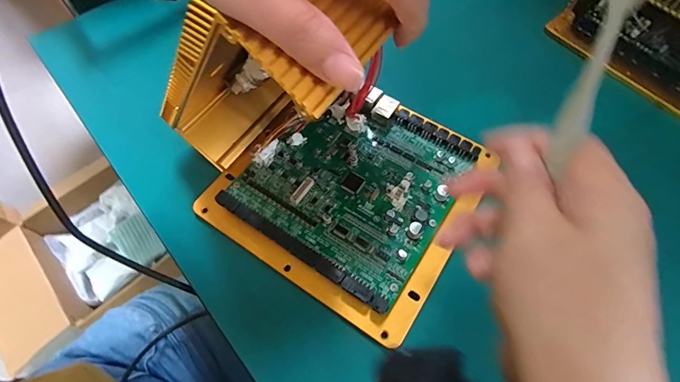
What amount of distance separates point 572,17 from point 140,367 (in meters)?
0.574

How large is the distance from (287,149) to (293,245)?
0.286ft

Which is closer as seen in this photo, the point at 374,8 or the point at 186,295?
the point at 374,8

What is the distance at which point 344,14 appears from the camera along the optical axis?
161mm

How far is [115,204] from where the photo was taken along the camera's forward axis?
69.8 centimetres

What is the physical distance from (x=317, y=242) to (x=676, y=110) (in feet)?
1.162

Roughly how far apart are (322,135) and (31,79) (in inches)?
61.11

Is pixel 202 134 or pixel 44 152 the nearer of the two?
pixel 202 134

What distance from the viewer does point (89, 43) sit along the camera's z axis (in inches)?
14.63

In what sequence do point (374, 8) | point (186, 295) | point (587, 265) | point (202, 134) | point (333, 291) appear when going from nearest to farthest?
point (587, 265), point (374, 8), point (333, 291), point (202, 134), point (186, 295)

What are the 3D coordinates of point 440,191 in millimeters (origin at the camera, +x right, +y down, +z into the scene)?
(76, 1, 276)

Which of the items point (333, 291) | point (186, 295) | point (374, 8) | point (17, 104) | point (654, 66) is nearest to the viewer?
point (374, 8)

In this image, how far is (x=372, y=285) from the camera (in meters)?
0.251

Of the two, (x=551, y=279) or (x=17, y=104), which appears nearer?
(x=551, y=279)

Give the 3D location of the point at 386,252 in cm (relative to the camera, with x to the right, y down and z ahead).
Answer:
(3.4, 4.5, 26.4)

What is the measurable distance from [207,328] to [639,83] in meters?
0.511

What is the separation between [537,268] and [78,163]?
1651mm

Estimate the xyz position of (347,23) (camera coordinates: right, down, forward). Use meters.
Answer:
(0.003, -0.074, 0.161)

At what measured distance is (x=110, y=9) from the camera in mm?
403

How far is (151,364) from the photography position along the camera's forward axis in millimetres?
374

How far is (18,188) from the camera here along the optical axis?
4.585 feet

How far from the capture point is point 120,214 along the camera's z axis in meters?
0.696

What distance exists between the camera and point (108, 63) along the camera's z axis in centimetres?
36.0
